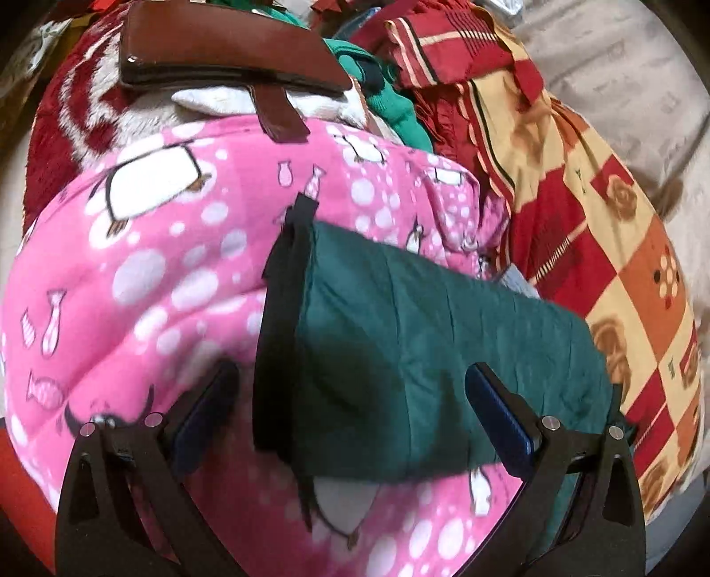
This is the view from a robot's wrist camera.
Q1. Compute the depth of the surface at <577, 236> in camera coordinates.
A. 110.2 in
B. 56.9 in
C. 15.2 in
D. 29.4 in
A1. C

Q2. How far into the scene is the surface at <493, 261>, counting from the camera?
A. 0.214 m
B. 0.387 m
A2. B

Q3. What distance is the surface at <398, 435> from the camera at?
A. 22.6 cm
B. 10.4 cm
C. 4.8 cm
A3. B

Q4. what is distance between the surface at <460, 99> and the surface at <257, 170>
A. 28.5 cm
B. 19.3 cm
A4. A

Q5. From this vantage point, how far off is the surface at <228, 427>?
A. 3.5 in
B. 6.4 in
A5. A

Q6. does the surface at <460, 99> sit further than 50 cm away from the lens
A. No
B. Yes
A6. A

